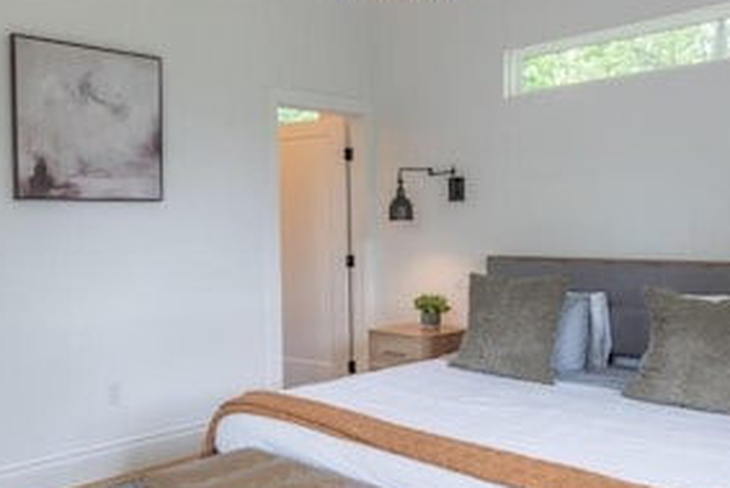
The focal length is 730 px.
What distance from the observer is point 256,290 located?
4.55 meters

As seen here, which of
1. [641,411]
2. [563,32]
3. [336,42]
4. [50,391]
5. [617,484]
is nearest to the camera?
[617,484]

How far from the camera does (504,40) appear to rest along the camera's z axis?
14.9ft

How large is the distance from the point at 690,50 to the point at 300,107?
2.31 meters

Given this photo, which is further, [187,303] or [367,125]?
[367,125]

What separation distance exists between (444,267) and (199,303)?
5.40 ft

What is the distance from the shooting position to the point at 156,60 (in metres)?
3.95

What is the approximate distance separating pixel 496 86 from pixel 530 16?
45 cm

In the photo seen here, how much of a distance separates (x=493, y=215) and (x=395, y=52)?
4.67 feet

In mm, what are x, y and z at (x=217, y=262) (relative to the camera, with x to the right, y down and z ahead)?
(-883, 108, 4330)

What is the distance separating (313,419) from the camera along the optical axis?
2.68 meters

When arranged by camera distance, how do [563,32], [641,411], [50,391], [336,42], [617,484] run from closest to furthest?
[617,484], [641,411], [50,391], [563,32], [336,42]

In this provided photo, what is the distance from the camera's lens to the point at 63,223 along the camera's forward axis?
360 centimetres

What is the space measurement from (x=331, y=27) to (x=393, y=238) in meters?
1.52

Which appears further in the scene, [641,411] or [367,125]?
[367,125]

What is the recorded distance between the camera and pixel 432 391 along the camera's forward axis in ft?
10.5

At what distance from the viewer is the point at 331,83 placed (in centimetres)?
499

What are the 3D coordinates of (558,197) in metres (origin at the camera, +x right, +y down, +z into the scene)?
(1.11, -0.27, 4.29)

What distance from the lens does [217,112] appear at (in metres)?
4.31

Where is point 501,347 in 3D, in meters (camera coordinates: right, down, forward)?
(0.64, 0.49, 3.52)

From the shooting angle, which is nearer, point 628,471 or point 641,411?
point 628,471

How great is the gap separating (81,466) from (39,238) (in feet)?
3.83

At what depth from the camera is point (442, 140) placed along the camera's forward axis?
4.90 metres
